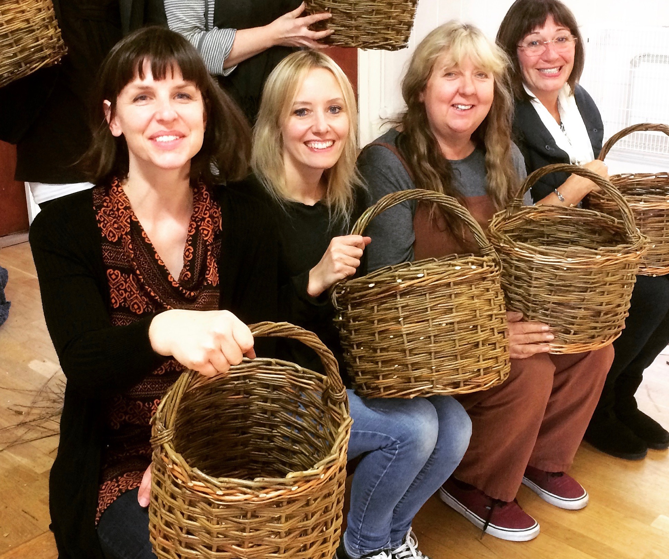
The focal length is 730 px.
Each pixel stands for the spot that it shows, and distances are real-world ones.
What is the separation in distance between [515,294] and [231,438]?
682mm

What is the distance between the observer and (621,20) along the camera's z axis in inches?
129

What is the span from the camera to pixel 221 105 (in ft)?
4.34

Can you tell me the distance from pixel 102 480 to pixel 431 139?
41.7 inches

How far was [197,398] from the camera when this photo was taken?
3.84 feet

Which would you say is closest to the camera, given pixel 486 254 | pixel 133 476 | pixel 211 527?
pixel 211 527

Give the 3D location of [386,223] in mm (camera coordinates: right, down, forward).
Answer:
(116, -124, 1619)

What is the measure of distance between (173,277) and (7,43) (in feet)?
1.59

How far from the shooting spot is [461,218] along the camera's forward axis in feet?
4.78

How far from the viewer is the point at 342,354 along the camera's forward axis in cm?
156

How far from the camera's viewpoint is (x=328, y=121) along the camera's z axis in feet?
5.07

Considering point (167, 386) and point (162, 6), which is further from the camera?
point (162, 6)

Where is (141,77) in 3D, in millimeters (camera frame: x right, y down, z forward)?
(-319, -335, 1203)

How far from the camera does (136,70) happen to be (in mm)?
1205

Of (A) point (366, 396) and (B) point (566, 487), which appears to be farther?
(B) point (566, 487)

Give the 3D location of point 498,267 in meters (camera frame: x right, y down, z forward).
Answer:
(0.32, -0.02, 1.39)

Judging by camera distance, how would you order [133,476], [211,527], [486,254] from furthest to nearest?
[486,254], [133,476], [211,527]

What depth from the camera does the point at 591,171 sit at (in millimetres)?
1633

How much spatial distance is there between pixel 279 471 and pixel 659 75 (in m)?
2.44

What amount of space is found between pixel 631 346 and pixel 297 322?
1.04m

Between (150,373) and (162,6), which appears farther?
(162,6)

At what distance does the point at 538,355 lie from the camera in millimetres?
1636

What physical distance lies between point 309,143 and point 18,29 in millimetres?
589
